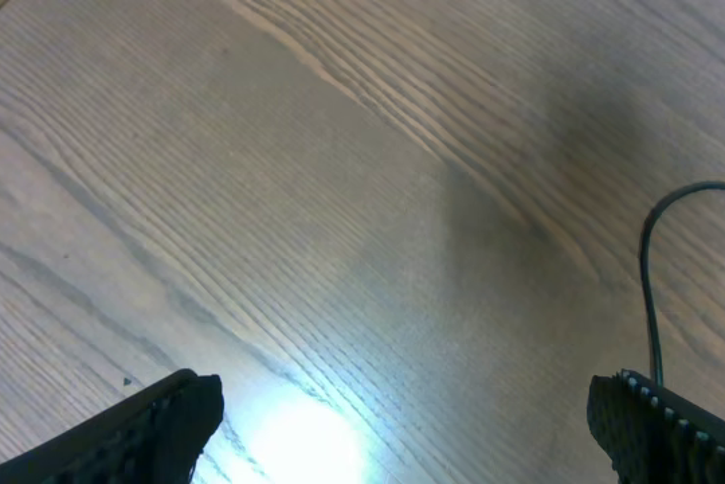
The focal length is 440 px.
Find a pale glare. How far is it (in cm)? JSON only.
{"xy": [306, 445], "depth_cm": 29.5}
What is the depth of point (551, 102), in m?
0.330
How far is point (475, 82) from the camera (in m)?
0.334
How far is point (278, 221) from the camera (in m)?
0.320
